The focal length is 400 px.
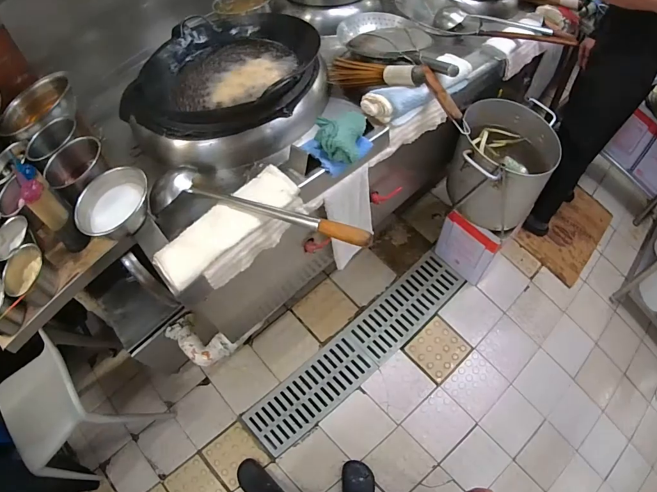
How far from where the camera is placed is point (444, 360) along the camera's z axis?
1.43 metres

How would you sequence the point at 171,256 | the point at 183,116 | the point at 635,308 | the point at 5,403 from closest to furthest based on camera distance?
the point at 171,256, the point at 183,116, the point at 5,403, the point at 635,308

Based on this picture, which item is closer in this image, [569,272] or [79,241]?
[79,241]

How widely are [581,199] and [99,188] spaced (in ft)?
6.87

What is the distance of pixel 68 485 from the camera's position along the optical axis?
116.6 cm

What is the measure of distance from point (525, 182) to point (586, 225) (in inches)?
36.77

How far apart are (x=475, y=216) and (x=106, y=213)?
1.10 metres

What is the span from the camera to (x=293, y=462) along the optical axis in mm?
1270

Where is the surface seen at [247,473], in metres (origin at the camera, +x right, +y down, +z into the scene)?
(-0.287, 0.812, 1.228)

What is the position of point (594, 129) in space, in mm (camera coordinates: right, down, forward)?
(1505, -687, 1801)

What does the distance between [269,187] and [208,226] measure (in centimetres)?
14.2

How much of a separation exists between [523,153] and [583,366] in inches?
37.23

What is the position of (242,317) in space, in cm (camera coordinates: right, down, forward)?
(-24.5, 20.3, 109.0)

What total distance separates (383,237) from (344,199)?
2.644 feet

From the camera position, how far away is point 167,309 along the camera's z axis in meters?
1.09

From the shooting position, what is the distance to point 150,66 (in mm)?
901

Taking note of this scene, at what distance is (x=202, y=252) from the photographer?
693 millimetres

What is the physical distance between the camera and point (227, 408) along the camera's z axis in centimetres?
136.5

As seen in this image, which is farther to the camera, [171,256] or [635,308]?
[635,308]

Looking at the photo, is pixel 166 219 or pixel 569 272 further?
pixel 569 272

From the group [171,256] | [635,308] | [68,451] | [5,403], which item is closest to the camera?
[171,256]

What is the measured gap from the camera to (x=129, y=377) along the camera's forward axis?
1403 millimetres

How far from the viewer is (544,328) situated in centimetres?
148.0
